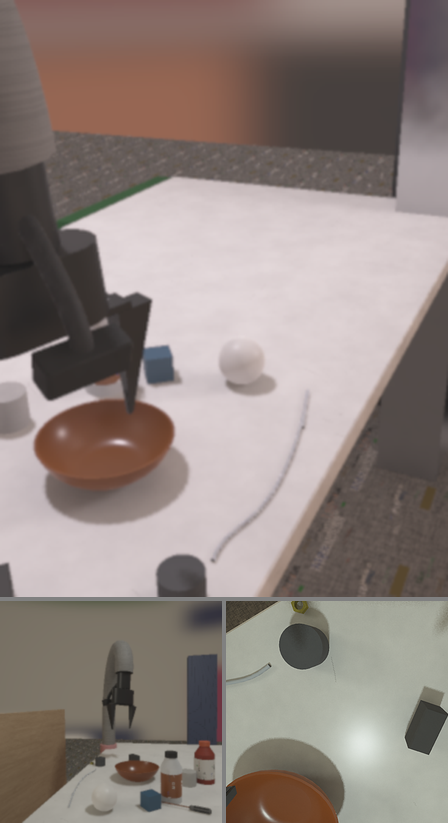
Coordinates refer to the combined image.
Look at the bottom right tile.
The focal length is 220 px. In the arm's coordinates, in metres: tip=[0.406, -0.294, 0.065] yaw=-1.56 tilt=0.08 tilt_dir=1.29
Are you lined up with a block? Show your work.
Block: pixel (425, 727)
Going straight down, the gripper lands at: (364, 706)
Error right in the picture ≈ 0.059 m
Error up in the picture ≈ -0.012 m
Picture right, in the arm's axes = (cos(yaw), sin(yaw)) = (cos(-1.56), sin(-1.56)) = (0.011, -1.000)
Picture up, in the arm's axes = (-sin(yaw), cos(yaw)) = (1.000, 0.011)
Move = error right × picture right + error up × picture up = 0.059 × (0.011, -1.000) + (-0.012) × (1.000, 0.011) = (-0.011, -0.059) m
Goal = tip + move = (0.406, -0.294) + (-0.011, -0.059) = (0.395, -0.353) m
Length of the move = √((-0.011)² + (-0.059)²) = 0.060 m
Lined up (within 0.02 m)? 0.060 ≥ 0.02, so no
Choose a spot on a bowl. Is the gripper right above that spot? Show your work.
Bowl: pixel (277, 800)
Going straight down, the gripper lands at: (364, 706)
Error right in the picture ≈ -0.109 m
Error up in the picture ≈ -0.121 m
Picture right, in the arm's axes = (cos(yaw), sin(yaw)) = (cos(-1.56), sin(-1.56)) = (0.011, -1.000)
Picture up, in the arm's axes = (-sin(yaw), cos(yaw)) = (1.000, 0.011)
Move = error right × picture right + error up × picture up = -0.109 × (0.011, -1.000) + (-0.121) × (1.000, 0.011) = (-0.122, 0.108) m
Goal = tip + move = (0.406, -0.294) + (-0.122, 0.108) = (0.284, -0.186) m
Length of the move = √((-0.122)² + 0.108²) = 0.163 m
Lined up (within 0.02 m)? 0.163 ≥ 0.02, so no
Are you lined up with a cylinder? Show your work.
Cylinder: pixel (303, 646)
Going straight down, the gripper lands at: (364, 706)
Error right in the picture ≈ -0.051 m
Error up in the picture ≈ 0.063 m
Picture right, in the arm's axes = (cos(yaw), sin(yaw)) = (cos(-1.56), sin(-1.56)) = (0.011, -1.000)
Picture up, in the arm's axes = (-sin(yaw), cos(yaw)) = (1.000, 0.011)
Move = error right × picture right + error up × picture up = -0.051 × (0.011, -1.000) + 0.063 × (1.000, 0.011) = (0.062, 0.052) m
Goal = tip + move = (0.406, -0.294) + (0.062, 0.052) = (0.468, -0.242) m
Length of the move = √(0.062² + 0.052²) = 0.081 m
Lined up (within 0.02 m)? 0.081 ≥ 0.02, so no
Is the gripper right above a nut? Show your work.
Nut: pixel (300, 610)
Going straight down, the gripper lands at: (364, 706)
Error right in the picture ≈ -0.058 m
Error up in the picture ≈ 0.095 m
Picture right, in the arm's axes = (cos(yaw), sin(yaw)) = (cos(-1.56), sin(-1.56)) = (0.011, -1.000)
Picture up, in the arm's axes = (-sin(yaw), cos(yaw)) = (1.000, 0.011)
Move = error right × picture right + error up × picture up = -0.058 × (0.011, -1.000) + 0.095 × (1.000, 0.011) = (0.094, 0.059) m
Goal = tip + move = (0.406, -0.294) + (0.094, 0.059) = (0.500, -0.235) m
Length of the move = √(0.094² + 0.059²) = 0.111 m
Lined up (within 0.02 m)? 0.111 ≥ 0.02, so no
